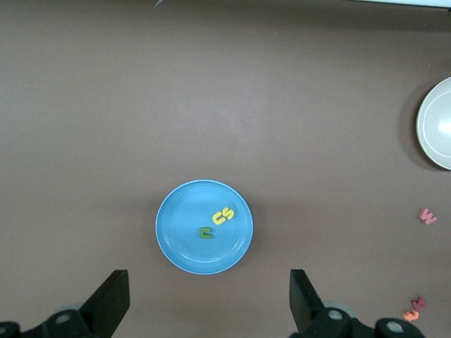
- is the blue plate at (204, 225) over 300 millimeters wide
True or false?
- false
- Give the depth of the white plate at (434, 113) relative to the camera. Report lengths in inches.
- roughly 22 inches
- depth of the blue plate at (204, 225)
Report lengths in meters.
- roughly 0.57 meters
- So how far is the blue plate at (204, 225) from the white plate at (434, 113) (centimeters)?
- roughly 53 centimeters
